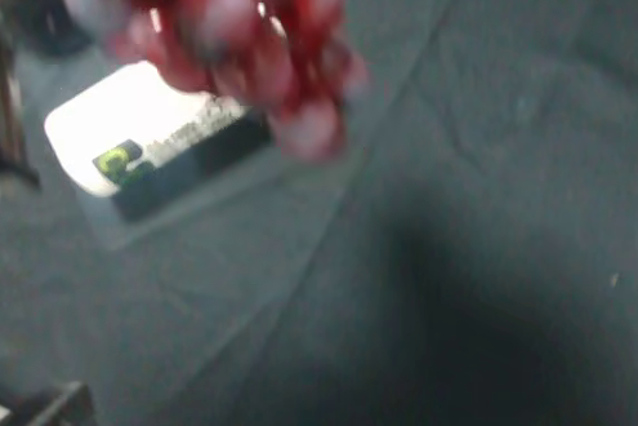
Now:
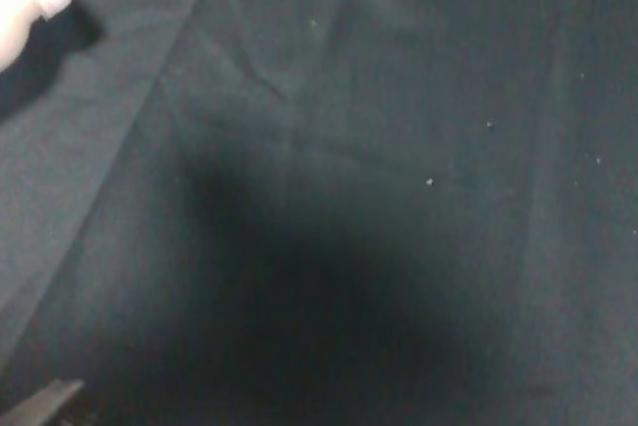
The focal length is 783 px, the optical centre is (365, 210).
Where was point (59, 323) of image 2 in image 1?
[285, 353]
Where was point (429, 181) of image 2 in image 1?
[615, 277]
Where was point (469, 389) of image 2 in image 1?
out of view
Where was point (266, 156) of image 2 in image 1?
[465, 228]
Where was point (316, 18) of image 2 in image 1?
[524, 94]
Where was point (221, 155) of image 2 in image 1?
[426, 221]
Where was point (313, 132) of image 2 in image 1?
[510, 210]
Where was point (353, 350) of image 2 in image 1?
[527, 422]
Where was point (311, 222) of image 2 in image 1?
[500, 298]
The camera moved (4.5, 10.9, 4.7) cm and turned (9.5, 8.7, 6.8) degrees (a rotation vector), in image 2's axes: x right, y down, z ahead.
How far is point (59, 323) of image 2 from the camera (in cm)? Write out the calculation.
Same point in image 1: (285, 353)
Lens distortion: small
Without the rotation = (285, 353) rotated by (-9.5, -8.7, -6.8) degrees = (182, 515)
Disparity in y = 515 − 323 = 192 px
Pixels from centre = 515 − 210 = 305 px
Depth = (focal length × move down − pixels from centre × move ahead) ÷ disparity = (783 × 10.9 − 305 × 4.7) ÷ 192 = (8534.7 − 1433.5) ÷ 192 = 7101.2 ÷ 192 = 37.0 cm
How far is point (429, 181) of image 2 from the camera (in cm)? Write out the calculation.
Same point in image 1: (615, 277)
Lens distortion: small
Without the rotation = (615, 277) rotated by (-9.5, -8.7, -6.8) degrees = (507, 383)
Disparity in y = 383 − 181 = 202 px
Pixels from centre = 383 − 210 = 173 px
Depth = (focal length × move down − pixels from centre × move ahead) ÷ disparity = (783 × 10.9 − 173 × 4.7) ÷ 202 = (8534.7 − 813.1) ÷ 202 = 7721.6 ÷ 202 = 38.2 cm
